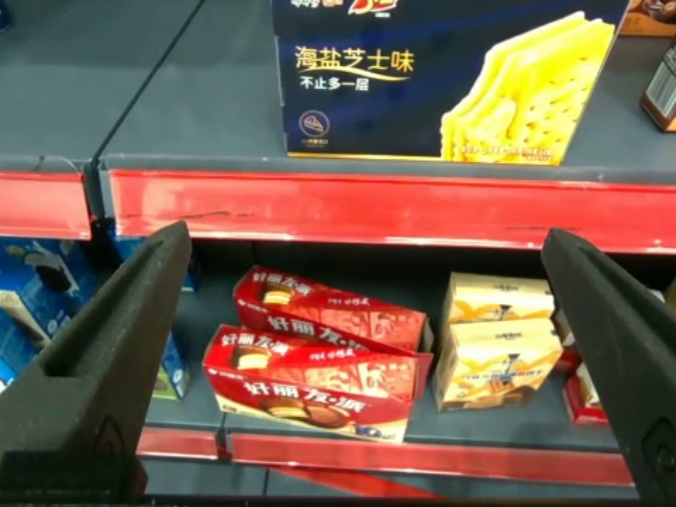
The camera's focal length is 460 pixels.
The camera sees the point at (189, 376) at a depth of 62.2 centimetres.
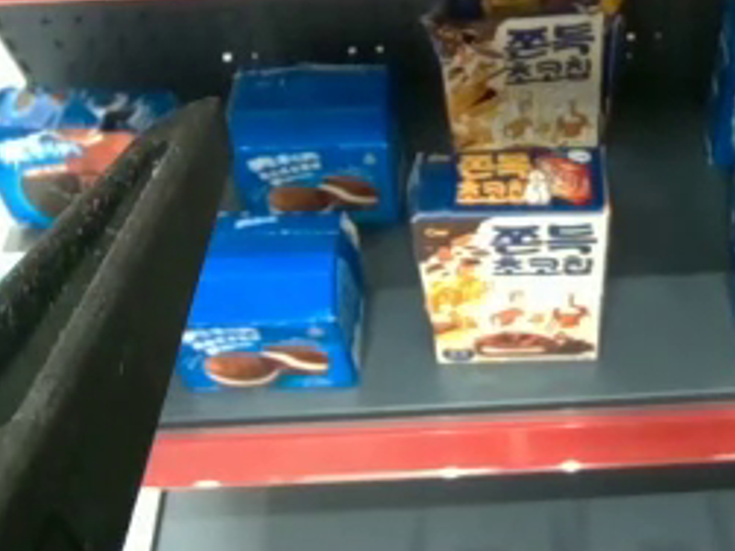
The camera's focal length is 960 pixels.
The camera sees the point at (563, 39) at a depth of 57.4 centimetres.
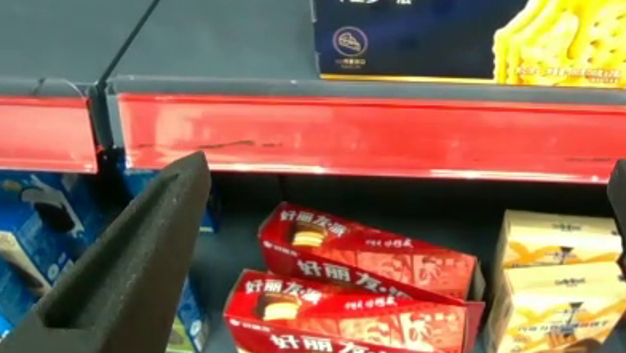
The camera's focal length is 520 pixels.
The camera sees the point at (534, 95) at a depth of 25.4 centimetres.
